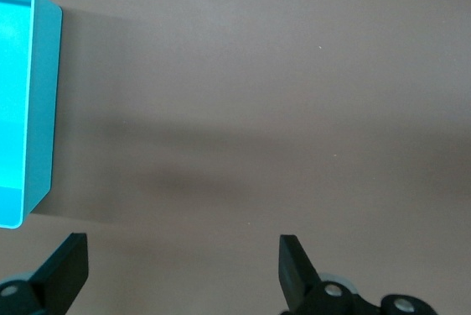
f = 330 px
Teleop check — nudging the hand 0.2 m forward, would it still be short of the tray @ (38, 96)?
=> Yes.
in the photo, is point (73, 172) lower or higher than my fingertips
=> In the photo, point (73, 172) appears higher than the fingertips.
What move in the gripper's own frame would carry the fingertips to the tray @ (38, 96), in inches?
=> Move 8.7 in to the left, 2.6 in up and 11.4 in forward.
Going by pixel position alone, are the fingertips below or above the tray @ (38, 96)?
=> The fingertips appear below the tray @ (38, 96) in the photo.
